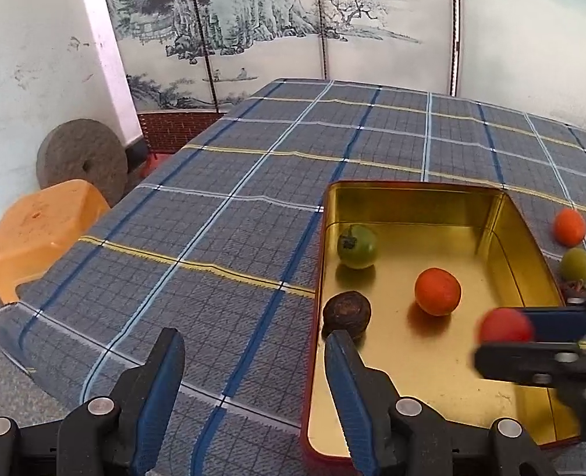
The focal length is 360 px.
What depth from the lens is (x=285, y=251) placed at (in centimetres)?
32.5

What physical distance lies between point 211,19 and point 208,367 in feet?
4.476

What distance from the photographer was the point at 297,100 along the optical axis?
2.077ft

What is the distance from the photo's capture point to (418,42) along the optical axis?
0.892 metres

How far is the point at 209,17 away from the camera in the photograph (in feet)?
3.871

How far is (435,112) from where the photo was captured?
57.0 cm

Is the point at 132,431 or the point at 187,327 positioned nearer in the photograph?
the point at 132,431

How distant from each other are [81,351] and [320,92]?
1.995 ft

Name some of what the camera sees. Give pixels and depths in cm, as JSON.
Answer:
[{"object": "green fruit", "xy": [357, 247], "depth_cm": 27.9}, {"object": "brown fruit", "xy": [345, 313], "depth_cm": 23.9}, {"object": "orange stool", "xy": [42, 235], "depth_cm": 64.3}, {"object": "orange fruit", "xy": [437, 291], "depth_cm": 24.1}, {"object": "round grey stone", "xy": [82, 162], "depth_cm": 137.2}]

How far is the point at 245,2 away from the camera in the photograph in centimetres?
110.3

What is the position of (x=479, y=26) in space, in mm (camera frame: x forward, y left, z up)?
(743, -520, 562)

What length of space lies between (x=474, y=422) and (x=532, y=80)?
3.217ft

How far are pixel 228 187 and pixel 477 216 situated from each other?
27.8 cm

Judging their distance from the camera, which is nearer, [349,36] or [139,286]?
[139,286]

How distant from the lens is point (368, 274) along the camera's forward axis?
11.58 inches

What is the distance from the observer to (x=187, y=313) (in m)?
0.273

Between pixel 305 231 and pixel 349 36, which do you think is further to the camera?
pixel 349 36

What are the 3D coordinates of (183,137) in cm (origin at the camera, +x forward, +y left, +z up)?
(163.1, 52.6, 49.2)
